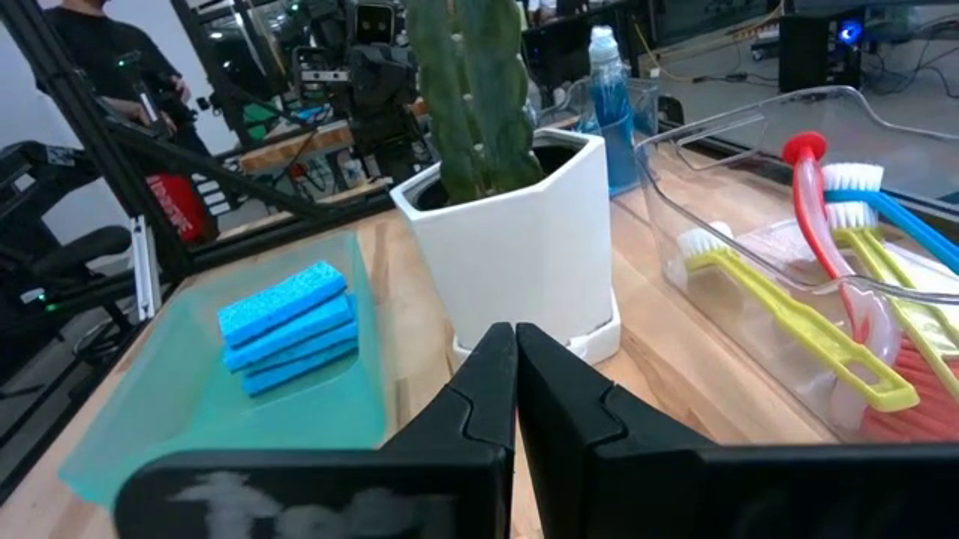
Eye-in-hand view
Q: Dragging the mouse pointer from the blue brush near (854, 180) to the light-blue sponge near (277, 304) in this image, which way would it move, left or right?
A: left
Q: A list of the two items meant to run from left to right was accidentally written right to left. Which item heads that mistaken list, the light-blue sponge or the yellow brush near (890, 396)?
A: the yellow brush
Q: Sorting items by how far they are from the camera, closest first, does the light-blue sponge come after the yellow brush near (890, 396)?
A: yes
Q: Which is safer from a crop that removes the top part of the photo, the light-blue sponge or the yellow brush near (890, 396)?
A: the yellow brush
Q: Which is nearer to bumping into the top border of the picture: the yellow brush near (890, 396) or the light-blue sponge?
A: the light-blue sponge
Q: Does reaching the light-blue sponge with the camera take a longer move than reaching the yellow brush near (890, 396)?
A: yes
